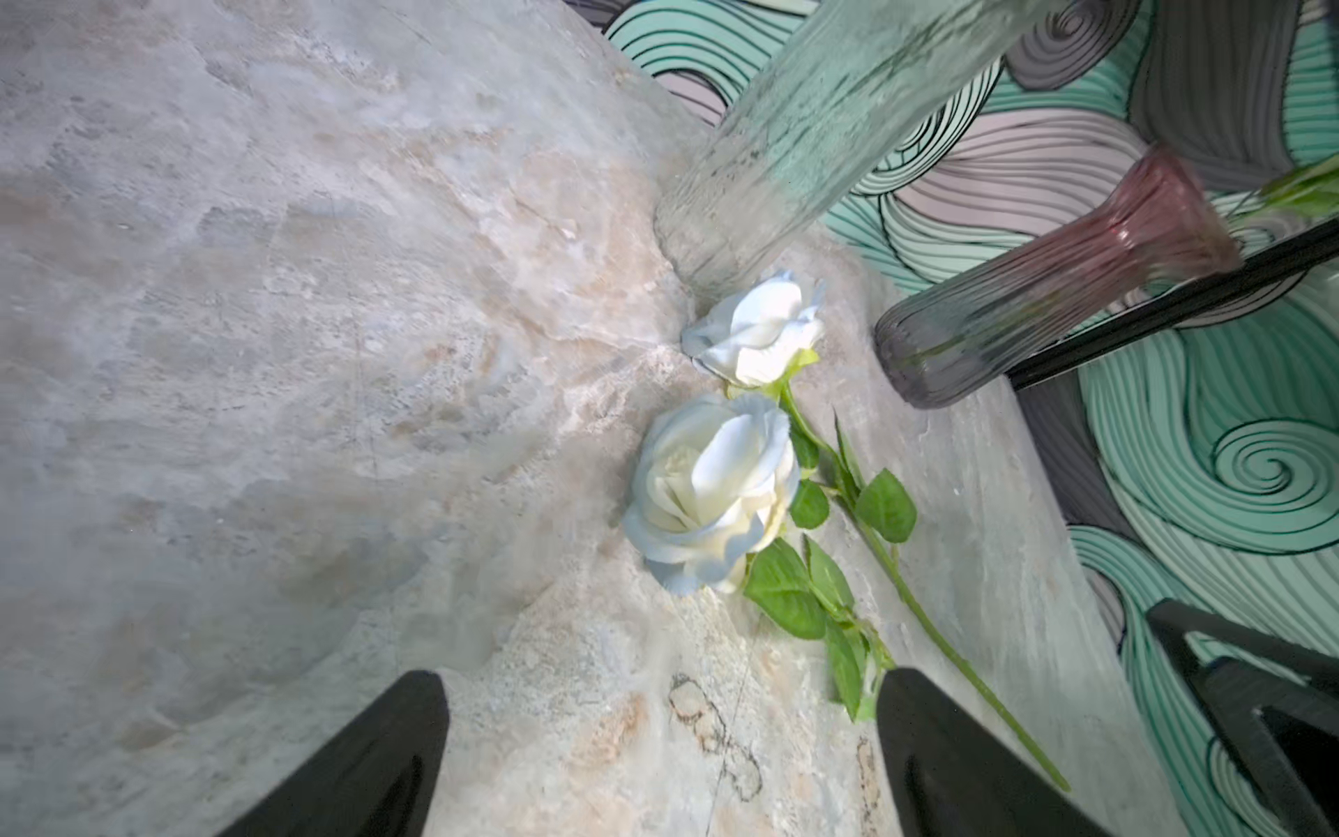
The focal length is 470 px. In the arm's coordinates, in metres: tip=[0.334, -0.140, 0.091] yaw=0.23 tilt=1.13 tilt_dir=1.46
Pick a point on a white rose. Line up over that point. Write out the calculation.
White rose: at (718, 469)
Spot straight below the gripper: (508, 709)
Error right in the picture ≈ 0.050 m
Error up in the picture ≈ 0.076 m
Picture right, in the arm's axes = (cos(yaw), sin(yaw)) = (cos(0.23), sin(0.23)) = (0.974, 0.228)
Picture up, in the arm's axes = (-sin(yaw), cos(yaw)) = (-0.228, 0.974)
Move = error right × picture right + error up × picture up = 0.050 × (0.974, 0.228) + 0.076 × (-0.228, 0.974) = (0.031, 0.085) m
New position = tip + move = (0.334, -0.140) + (0.031, 0.085) = (0.365, -0.055) m
Length of the move = √(0.031² + 0.085²) = 0.090 m
Lined up already (within 0.02 m)? 0.090 ≥ 0.02, so no
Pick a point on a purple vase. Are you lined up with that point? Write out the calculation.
Purple vase: at (964, 329)
Spot straight below the gripper: (508, 709)
Error right in the picture ≈ 0.327 m
Error up in the picture ≈ 0.273 m
Picture right, in the arm's axes = (cos(yaw), sin(yaw)) = (cos(0.23), sin(0.23)) = (0.974, 0.228)
Picture up, in the arm's axes = (-sin(yaw), cos(yaw)) = (-0.228, 0.974)
Move = error right × picture right + error up × picture up = 0.327 × (0.974, 0.228) + 0.273 × (-0.228, 0.974) = (0.256, 0.340) m
New position = tip + move = (0.334, -0.140) + (0.256, 0.340) = (0.590, 0.200) m
Length of the move = √(0.256² + 0.340²) = 0.426 m
Lined up (within 0.02 m)? 0.426 ≥ 0.02, so no
